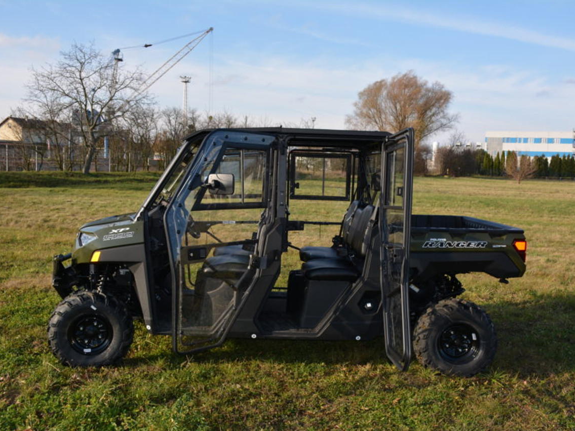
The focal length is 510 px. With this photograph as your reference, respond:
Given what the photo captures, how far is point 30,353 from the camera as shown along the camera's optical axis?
15.5ft

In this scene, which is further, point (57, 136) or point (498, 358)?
point (57, 136)

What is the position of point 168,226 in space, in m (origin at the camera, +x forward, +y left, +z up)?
(4.07, 0.94, -0.09)

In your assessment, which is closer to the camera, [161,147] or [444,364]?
[444,364]

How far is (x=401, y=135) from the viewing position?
4.03 metres

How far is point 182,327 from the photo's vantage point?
4185 mm

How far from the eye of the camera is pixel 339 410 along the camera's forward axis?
3857 mm

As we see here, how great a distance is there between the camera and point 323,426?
3.63m

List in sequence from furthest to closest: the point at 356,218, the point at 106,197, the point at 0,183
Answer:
1. the point at 0,183
2. the point at 106,197
3. the point at 356,218

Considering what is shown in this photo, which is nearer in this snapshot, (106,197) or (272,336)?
(272,336)

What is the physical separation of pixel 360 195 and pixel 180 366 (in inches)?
96.6

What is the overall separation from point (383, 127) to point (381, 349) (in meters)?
53.1

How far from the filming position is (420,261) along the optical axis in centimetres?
448

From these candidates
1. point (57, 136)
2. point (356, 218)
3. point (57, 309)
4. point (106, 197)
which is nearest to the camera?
point (57, 309)

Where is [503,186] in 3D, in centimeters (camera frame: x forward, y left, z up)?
(4539, -1911, 254)

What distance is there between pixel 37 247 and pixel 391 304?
790 cm

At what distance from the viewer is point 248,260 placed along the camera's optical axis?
4.29 metres

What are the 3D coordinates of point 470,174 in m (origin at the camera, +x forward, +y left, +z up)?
(76.97, -27.50, 6.13)

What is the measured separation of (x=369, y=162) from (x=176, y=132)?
38497 millimetres

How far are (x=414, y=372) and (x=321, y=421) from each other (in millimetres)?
1206

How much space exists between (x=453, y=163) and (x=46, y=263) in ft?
238

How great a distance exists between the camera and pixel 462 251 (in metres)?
4.53

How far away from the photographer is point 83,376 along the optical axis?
4197 millimetres
